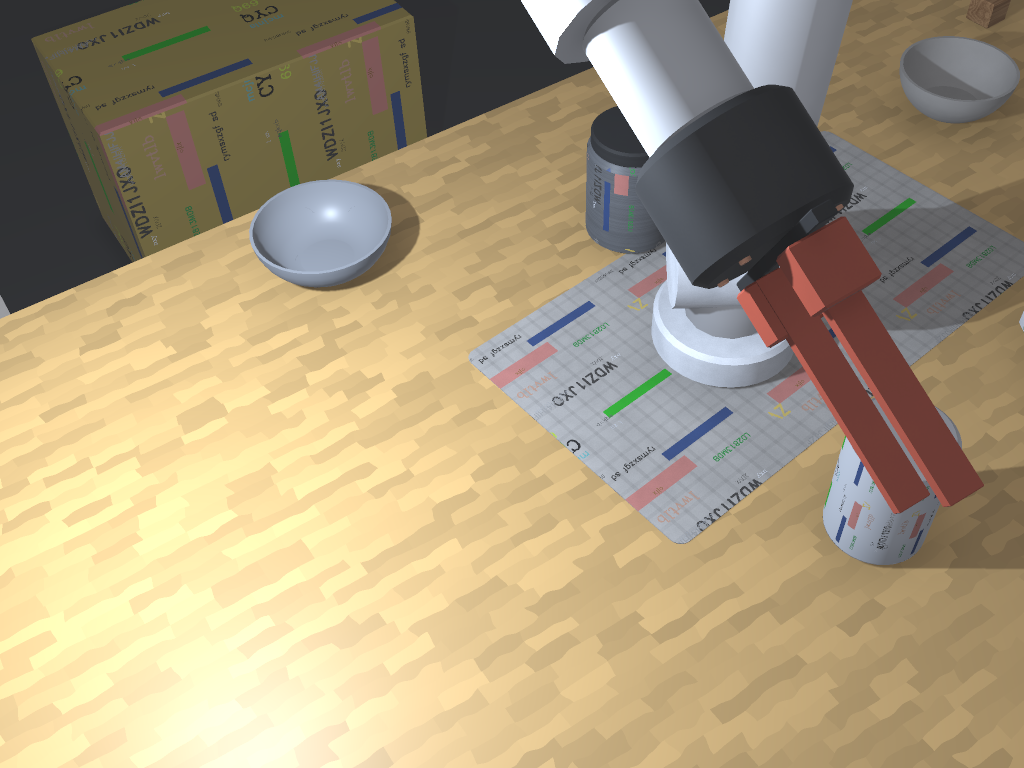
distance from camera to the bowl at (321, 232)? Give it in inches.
roughly 42.3 inches
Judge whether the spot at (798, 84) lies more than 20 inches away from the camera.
yes
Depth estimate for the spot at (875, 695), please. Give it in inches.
roughly 29.7 inches
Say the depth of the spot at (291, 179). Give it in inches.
roughly 89.1 inches
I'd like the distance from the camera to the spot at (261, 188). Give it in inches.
roughly 88.0 inches
